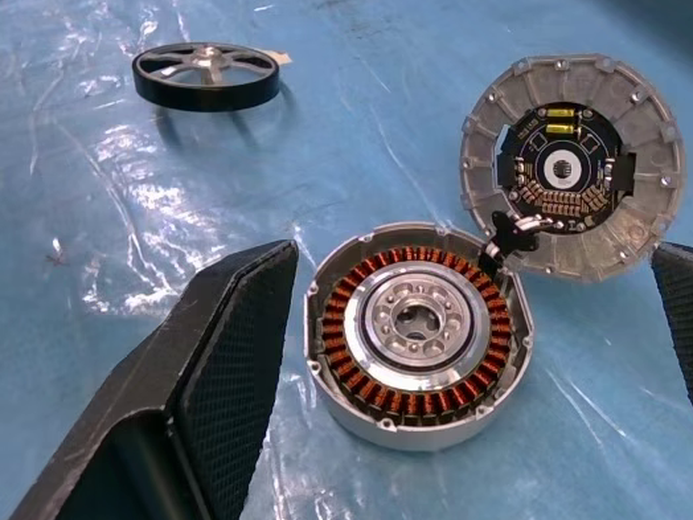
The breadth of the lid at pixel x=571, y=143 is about 90 millimetres.
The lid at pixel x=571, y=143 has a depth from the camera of 218 millimetres.
